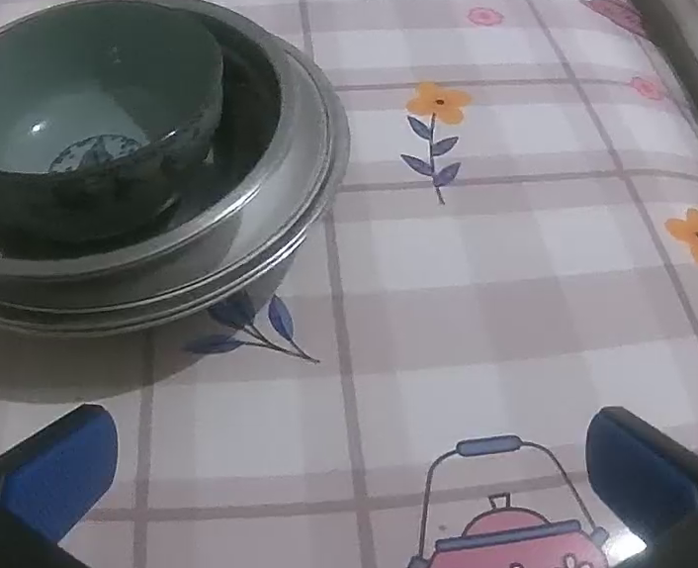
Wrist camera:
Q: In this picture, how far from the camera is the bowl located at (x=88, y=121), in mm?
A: 321
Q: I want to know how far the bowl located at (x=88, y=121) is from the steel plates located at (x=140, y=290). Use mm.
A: 125
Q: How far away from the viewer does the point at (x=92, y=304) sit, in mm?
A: 233
